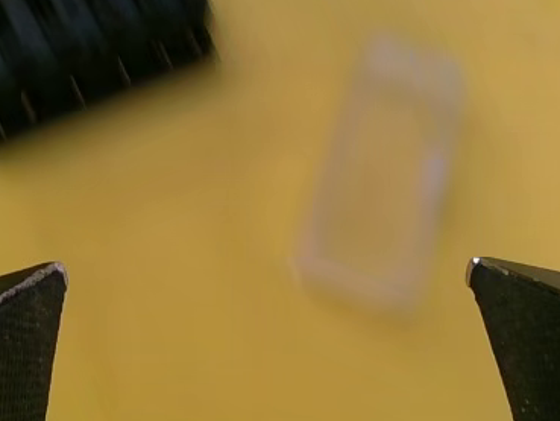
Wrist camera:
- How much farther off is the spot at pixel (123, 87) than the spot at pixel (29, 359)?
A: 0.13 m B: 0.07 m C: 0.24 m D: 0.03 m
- A
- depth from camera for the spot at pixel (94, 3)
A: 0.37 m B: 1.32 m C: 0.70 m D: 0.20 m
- D
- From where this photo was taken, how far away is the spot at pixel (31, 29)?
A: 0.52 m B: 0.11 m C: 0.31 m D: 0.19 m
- D
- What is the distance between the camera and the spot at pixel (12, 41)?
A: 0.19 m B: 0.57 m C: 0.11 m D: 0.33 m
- A
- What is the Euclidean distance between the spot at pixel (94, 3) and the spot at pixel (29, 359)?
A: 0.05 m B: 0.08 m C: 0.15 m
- C
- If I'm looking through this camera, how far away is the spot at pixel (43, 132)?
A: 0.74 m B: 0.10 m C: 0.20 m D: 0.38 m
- C
